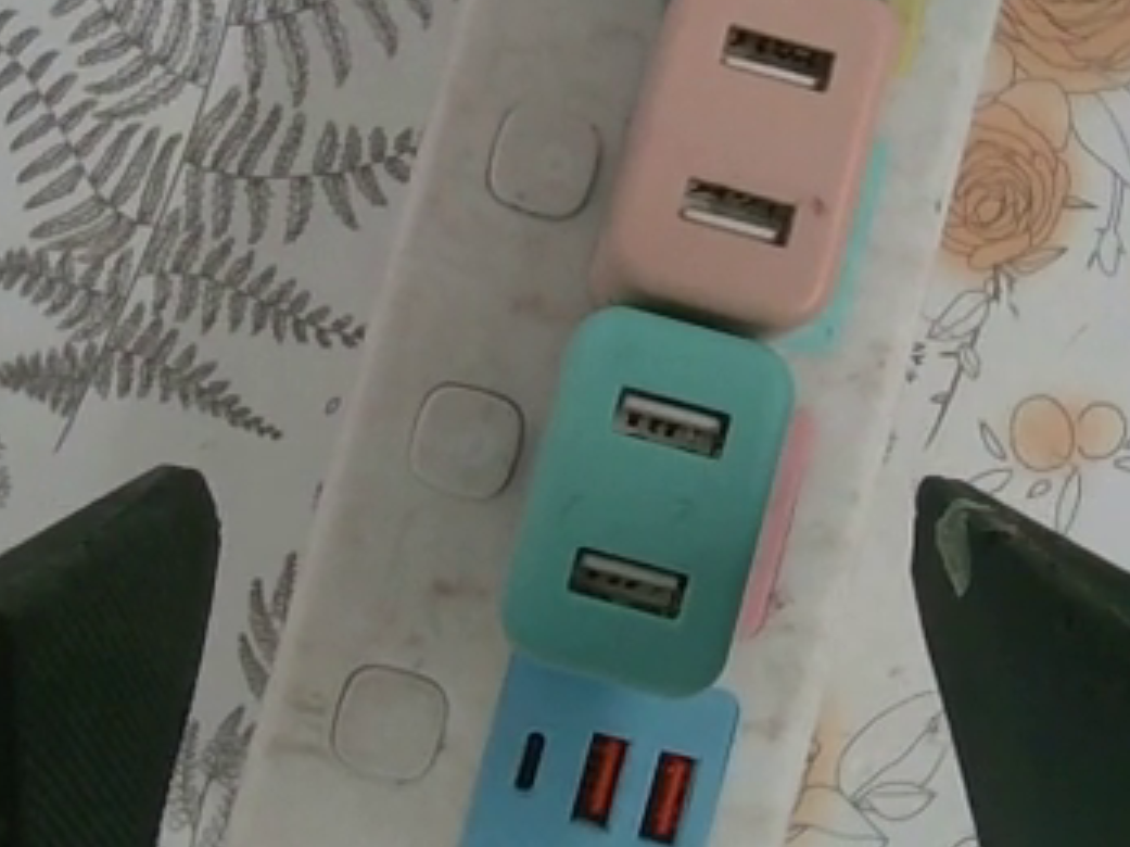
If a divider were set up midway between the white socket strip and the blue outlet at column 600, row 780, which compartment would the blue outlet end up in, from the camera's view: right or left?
Right.
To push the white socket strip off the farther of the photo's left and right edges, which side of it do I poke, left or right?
Left.
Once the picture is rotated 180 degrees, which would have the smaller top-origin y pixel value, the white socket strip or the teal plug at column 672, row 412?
The white socket strip.
